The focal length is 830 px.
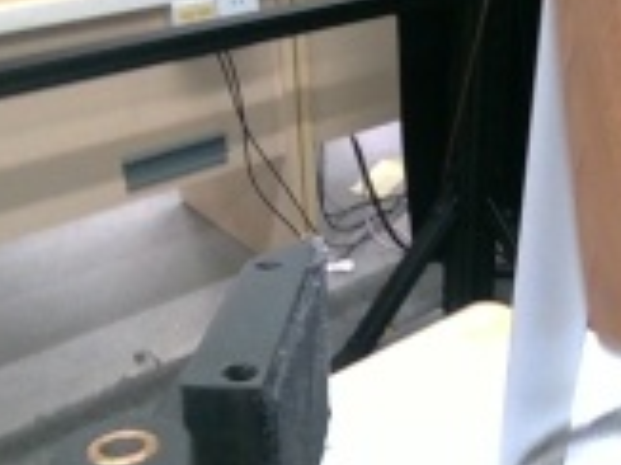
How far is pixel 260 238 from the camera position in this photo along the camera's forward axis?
207.6cm

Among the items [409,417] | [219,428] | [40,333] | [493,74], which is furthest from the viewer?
[40,333]

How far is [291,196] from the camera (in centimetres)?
184.9

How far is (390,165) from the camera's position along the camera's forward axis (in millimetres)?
2299

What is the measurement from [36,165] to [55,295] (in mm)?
559

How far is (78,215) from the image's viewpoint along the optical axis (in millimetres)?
1597

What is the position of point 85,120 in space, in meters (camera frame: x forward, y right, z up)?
(1.541, -0.397, 0.200)

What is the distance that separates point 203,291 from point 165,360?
267mm

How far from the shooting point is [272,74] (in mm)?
1703

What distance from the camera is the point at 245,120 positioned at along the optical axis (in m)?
1.71

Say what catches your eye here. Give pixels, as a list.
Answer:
- pole [542,375]

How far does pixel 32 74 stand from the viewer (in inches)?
43.10

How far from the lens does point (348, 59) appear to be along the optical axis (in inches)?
70.60

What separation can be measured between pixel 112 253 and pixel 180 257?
183 millimetres

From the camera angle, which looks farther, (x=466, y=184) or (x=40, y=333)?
(x=40, y=333)

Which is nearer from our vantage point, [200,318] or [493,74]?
[493,74]

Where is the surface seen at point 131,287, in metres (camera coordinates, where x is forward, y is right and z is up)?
(2.012, -0.417, -0.133)

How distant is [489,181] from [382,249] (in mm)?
608
